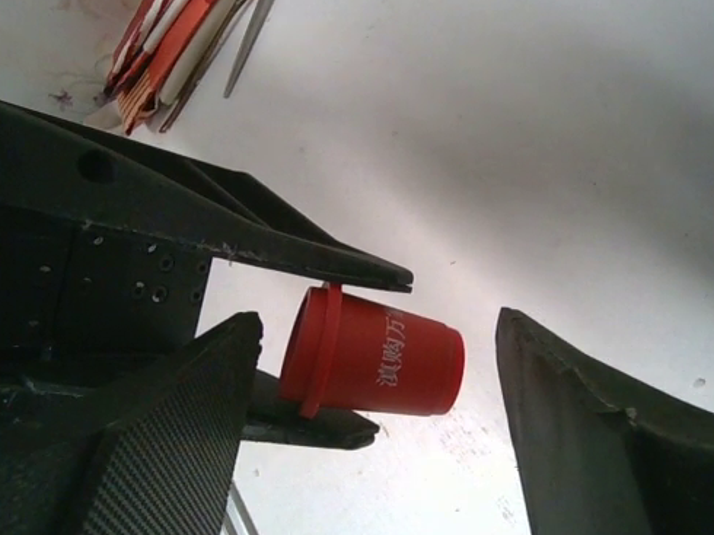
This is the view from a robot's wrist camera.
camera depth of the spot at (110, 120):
617 mm
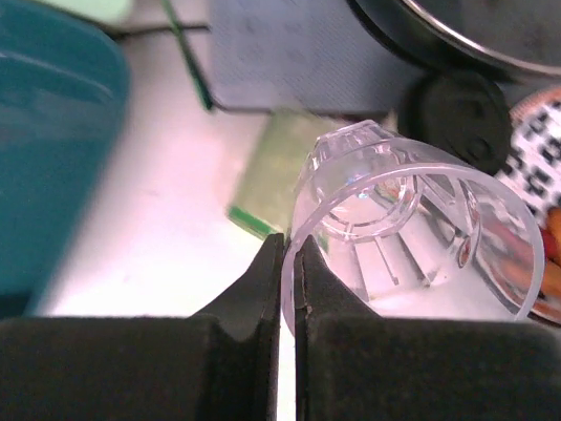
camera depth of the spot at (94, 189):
326 mm
